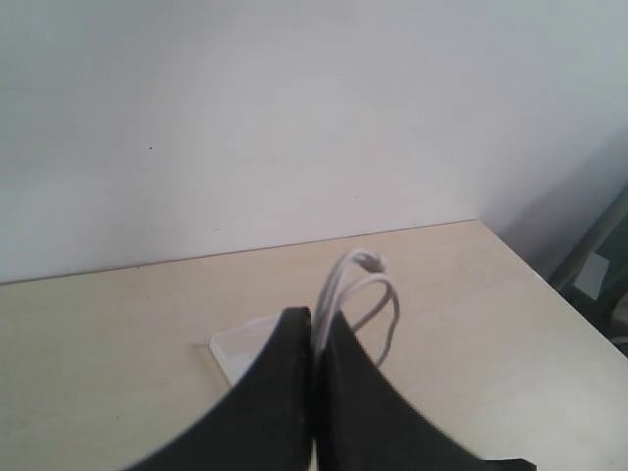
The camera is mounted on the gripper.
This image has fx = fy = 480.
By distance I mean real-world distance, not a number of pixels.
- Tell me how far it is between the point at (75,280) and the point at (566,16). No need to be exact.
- 70 cm
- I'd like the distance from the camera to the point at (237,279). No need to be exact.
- 61 cm
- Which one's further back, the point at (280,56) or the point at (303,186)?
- the point at (303,186)
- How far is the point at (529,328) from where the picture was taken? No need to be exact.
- 71 cm
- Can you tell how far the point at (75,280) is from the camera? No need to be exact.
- 54 cm
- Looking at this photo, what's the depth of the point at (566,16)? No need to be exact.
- 65 cm
